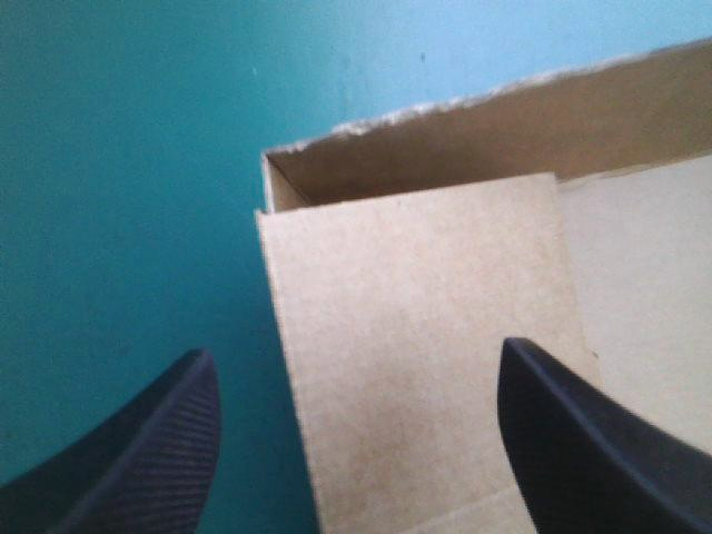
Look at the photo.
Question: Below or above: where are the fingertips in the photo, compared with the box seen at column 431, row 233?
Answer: below

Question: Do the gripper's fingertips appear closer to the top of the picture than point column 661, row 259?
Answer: no

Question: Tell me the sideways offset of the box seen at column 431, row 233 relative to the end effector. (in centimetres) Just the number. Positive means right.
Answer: 2.1

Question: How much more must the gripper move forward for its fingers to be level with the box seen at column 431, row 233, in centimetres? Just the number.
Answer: 4.5

